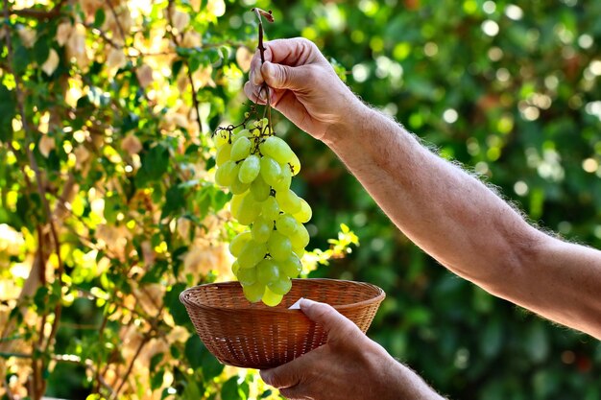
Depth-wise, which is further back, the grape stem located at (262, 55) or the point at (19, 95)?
the point at (19, 95)

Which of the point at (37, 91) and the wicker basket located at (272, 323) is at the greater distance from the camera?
the point at (37, 91)

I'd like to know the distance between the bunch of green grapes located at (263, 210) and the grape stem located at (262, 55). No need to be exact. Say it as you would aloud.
eighteen centimetres

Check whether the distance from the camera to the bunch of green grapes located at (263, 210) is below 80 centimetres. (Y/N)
N

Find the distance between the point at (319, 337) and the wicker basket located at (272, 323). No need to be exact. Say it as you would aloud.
eight centimetres

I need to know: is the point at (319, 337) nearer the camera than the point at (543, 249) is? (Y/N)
Y

